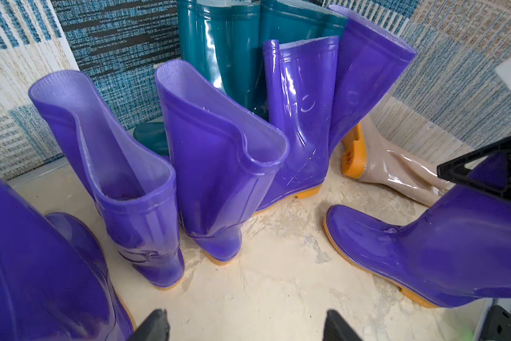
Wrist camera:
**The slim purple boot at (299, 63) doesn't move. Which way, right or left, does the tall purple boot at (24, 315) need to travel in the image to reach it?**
Right

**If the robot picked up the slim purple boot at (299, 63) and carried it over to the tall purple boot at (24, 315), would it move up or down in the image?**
Down

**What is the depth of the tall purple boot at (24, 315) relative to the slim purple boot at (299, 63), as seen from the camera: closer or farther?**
Closer

